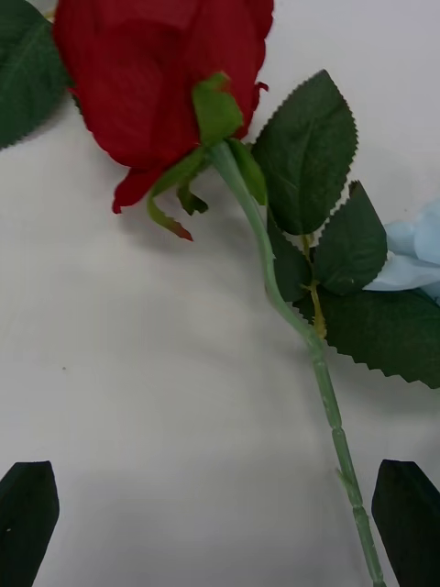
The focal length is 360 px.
The estimated width of the green leaf seen at <307, 153> is 4.0 cm.
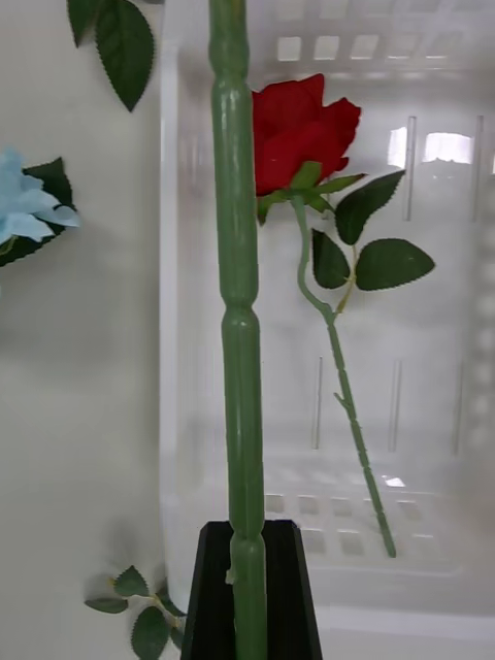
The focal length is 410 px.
The estimated width of the big leaf seen at <386, 262> is 3.0 cm.
